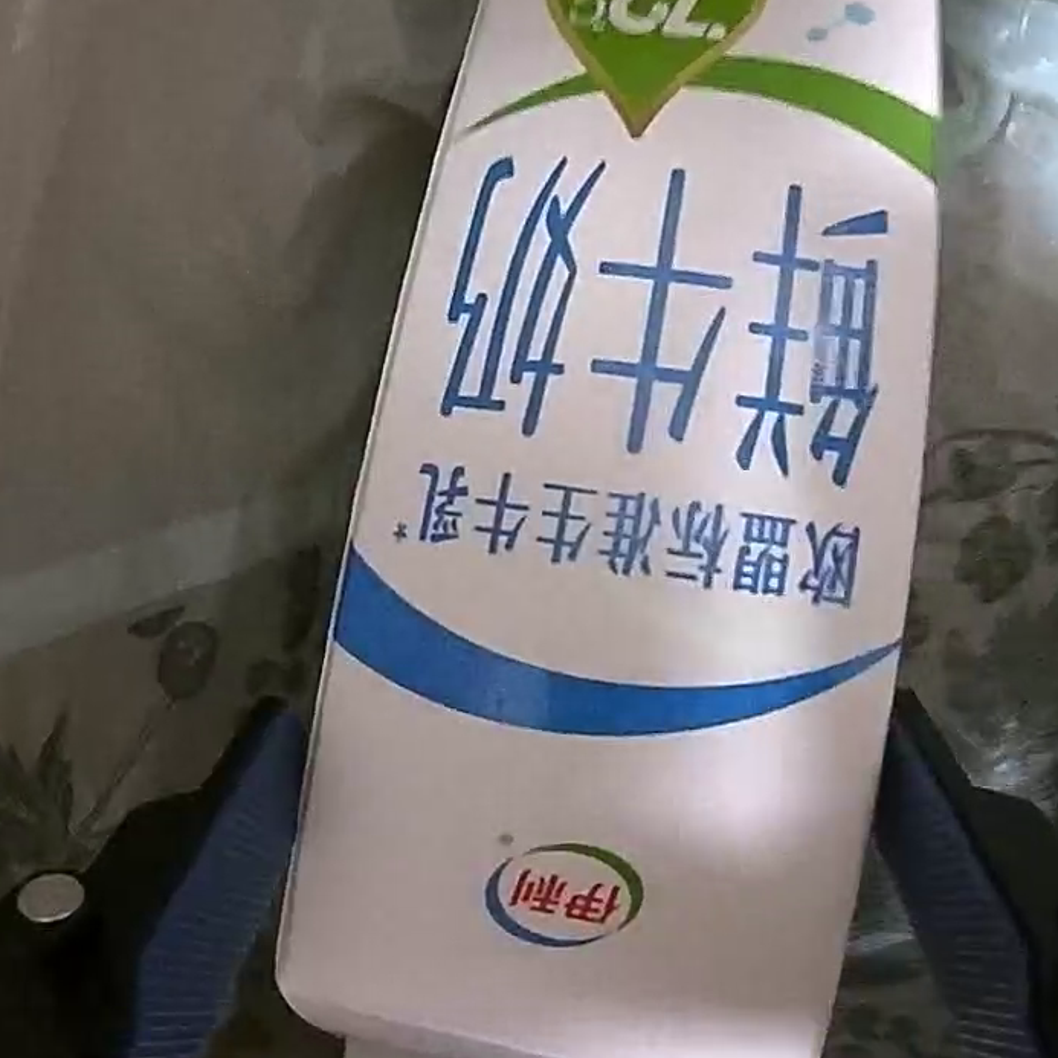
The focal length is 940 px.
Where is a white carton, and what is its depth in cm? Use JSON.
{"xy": [620, 603], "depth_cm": 9.8}
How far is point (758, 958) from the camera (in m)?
0.088
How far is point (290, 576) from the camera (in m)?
0.141
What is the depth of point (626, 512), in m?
0.100
